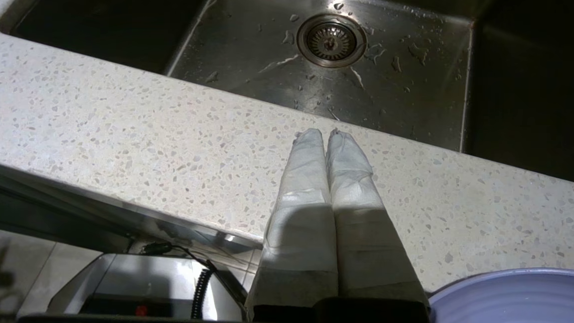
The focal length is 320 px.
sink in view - yes
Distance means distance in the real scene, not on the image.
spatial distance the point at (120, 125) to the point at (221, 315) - 62.7 cm
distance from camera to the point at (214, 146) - 22.9 cm
